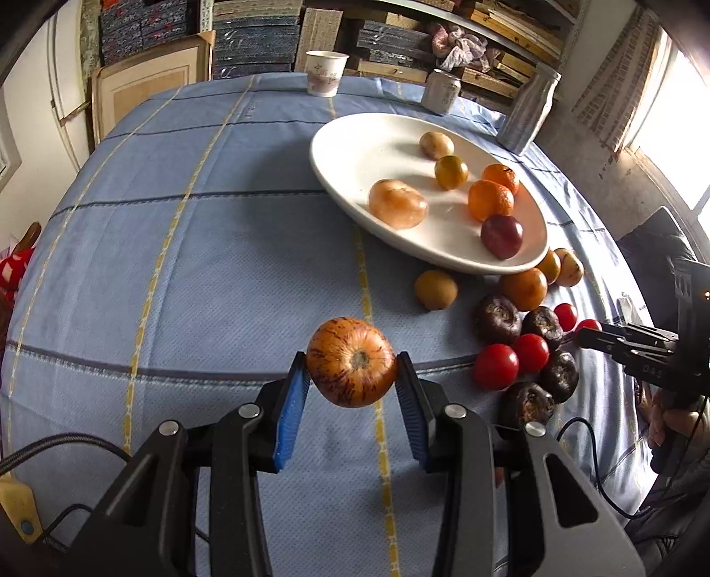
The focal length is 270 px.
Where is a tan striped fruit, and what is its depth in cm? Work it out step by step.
Location: (351, 361)
Opposite edges: (323, 323), (377, 400)
Apparent size = √((377 - 323)² + (400 - 323)²) = 94 px
Real size ≈ 3.8 cm
Distance from the camera = focal length · real size / apparent size = 270 · 3.8 / 94 = 10.9 cm
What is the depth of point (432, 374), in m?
0.167
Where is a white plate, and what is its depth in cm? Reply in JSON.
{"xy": [356, 151], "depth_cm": 26.5}
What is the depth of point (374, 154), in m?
0.276
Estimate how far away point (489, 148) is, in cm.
39.4
